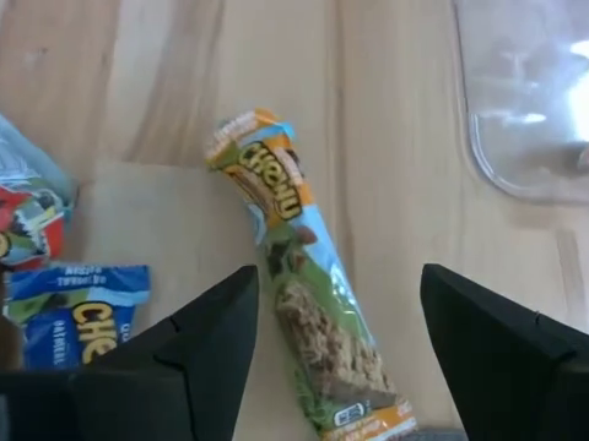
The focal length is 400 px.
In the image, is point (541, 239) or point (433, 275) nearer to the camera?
point (433, 275)

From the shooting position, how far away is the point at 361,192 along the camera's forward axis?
175 mm

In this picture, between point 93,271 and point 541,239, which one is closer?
point 93,271

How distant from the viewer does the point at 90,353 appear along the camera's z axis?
11.7cm

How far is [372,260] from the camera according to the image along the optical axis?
0.169 meters

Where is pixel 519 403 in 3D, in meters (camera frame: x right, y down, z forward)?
(0.037, 0.030, 0.064)

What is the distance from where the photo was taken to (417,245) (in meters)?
0.174

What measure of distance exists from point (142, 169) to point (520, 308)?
0.453 ft

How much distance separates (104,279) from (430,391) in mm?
130

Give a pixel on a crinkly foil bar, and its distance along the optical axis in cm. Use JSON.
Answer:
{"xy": [304, 276], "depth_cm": 13.8}

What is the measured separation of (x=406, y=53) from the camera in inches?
7.78

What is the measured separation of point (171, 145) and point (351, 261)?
88 mm

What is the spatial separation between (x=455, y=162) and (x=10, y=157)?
0.589 ft

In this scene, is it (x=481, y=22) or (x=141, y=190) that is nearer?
(x=141, y=190)

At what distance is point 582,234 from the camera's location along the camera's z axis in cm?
19.3

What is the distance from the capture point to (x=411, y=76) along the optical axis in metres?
0.195

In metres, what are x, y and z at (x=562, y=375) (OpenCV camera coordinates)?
(0.038, 0.022, 0.054)

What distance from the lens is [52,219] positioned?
0.419 feet
